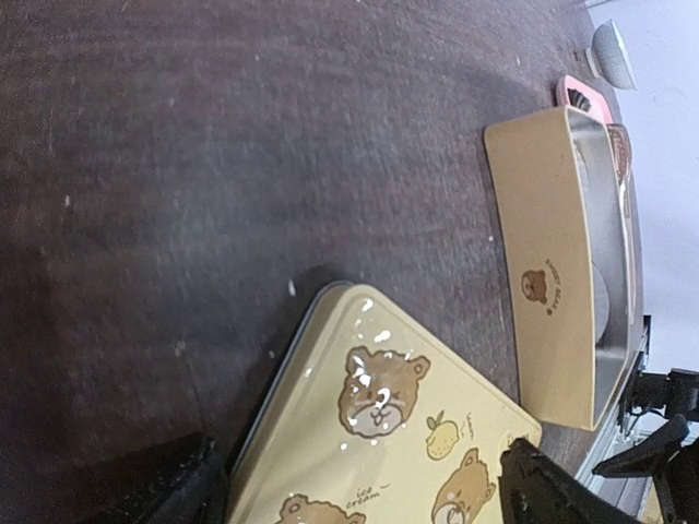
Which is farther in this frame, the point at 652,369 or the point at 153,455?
the point at 652,369

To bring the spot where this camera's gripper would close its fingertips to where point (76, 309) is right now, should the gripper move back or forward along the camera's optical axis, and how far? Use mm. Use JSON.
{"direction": "back", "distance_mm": 20}

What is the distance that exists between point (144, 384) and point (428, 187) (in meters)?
0.131

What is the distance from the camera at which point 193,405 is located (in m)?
0.092

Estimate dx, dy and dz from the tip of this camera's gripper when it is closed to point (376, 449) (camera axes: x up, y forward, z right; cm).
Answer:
(-0.9, 2.7, 0.5)

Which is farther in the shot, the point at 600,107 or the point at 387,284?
the point at 600,107

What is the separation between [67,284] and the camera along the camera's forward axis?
0.071m

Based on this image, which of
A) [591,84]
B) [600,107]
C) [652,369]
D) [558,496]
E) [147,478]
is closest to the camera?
[558,496]

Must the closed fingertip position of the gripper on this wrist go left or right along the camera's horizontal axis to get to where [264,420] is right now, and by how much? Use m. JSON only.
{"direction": "left", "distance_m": 0.028}

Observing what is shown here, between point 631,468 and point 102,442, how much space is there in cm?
32.8

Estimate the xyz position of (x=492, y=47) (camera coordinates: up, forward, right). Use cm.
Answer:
(15.1, 20.4, 8.9)

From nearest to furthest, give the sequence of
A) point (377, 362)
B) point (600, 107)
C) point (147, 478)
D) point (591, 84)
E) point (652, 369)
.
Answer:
point (147, 478) < point (377, 362) < point (600, 107) < point (591, 84) < point (652, 369)

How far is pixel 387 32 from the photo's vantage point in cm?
14.1

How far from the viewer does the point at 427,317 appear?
15.3 cm

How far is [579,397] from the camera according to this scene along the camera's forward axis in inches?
6.97

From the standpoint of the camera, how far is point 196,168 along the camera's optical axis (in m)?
0.093

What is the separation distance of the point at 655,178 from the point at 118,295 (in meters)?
0.846

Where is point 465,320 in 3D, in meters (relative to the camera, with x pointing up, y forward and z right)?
(-0.023, 0.171, 0.052)

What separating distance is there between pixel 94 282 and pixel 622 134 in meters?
0.430

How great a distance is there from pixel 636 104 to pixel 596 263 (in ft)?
1.954

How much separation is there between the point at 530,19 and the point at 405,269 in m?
0.300

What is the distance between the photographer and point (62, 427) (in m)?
0.068

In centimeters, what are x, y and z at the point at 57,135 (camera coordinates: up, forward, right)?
(3.5, 6.8, -7.7)

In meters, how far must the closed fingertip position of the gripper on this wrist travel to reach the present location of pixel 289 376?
0.033

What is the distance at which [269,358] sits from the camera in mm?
108

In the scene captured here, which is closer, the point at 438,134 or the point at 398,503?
the point at 398,503

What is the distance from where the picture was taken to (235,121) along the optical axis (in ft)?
0.328
